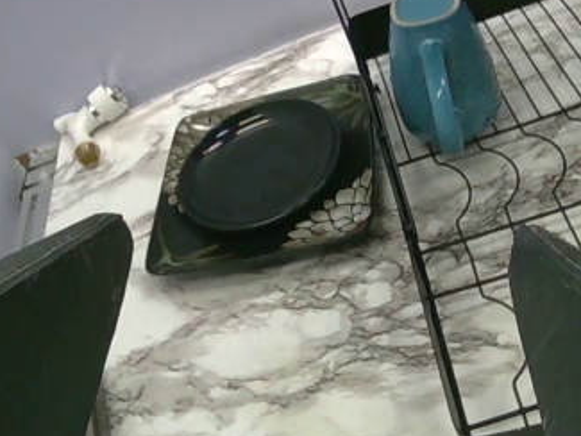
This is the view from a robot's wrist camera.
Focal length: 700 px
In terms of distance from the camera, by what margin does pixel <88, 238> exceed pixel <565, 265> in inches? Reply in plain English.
Compared with pixel <565, 265>, pixel <88, 238> is farther from the lens by 1.1 in.
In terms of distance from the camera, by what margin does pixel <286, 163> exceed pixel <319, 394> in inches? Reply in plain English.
Compared with pixel <319, 394>, pixel <286, 163> is farther from the lens by 5.0 in.
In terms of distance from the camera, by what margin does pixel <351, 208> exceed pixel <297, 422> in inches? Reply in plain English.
Compared with pixel <297, 422>, pixel <351, 208> is farther from the lens by 3.1 in.
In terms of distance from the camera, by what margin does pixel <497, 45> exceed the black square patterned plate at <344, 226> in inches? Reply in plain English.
Compared with the black square patterned plate at <344, 226>, pixel <497, 45> is farther from the lens by 3.5 in.
